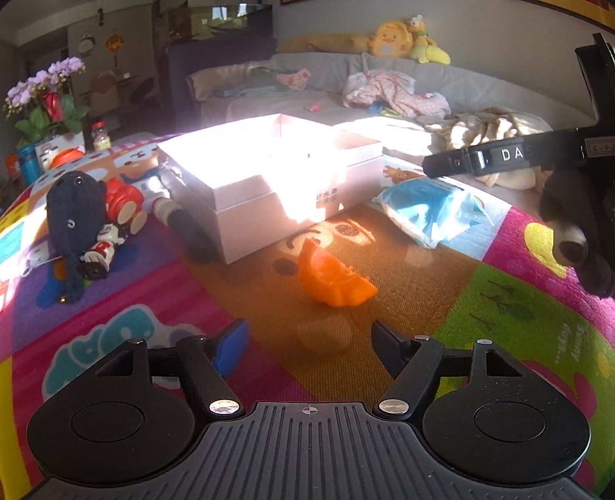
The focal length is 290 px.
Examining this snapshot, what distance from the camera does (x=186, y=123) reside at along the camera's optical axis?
6.325ft

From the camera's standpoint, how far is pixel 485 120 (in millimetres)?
784

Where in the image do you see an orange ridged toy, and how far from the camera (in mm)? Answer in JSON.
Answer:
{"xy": [333, 278], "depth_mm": 187}

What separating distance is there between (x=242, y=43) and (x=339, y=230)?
2.382 metres

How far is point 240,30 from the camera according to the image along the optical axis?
1.895 metres

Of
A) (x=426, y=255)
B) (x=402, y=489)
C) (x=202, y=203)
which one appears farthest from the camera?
(x=426, y=255)

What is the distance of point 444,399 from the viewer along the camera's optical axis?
5.9cm

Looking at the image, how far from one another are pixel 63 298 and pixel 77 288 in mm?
18

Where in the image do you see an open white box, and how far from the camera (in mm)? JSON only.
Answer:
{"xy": [269, 181], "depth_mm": 221}

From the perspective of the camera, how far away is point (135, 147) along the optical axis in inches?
18.61

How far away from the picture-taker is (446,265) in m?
0.231

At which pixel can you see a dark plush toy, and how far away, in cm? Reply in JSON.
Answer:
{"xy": [75, 227], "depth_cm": 20.2}

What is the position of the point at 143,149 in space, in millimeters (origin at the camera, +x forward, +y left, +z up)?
(463, 316, 200)

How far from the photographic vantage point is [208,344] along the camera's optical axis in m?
0.102

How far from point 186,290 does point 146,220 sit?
14.0cm

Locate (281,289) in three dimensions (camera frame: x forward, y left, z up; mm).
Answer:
(210, 19, -26)

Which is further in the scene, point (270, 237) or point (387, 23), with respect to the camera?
point (387, 23)

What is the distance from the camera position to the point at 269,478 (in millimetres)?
38

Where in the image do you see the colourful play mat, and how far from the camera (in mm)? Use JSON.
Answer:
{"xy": [481, 308], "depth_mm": 190}

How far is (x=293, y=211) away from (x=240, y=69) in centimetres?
204.9

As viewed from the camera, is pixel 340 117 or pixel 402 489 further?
pixel 340 117
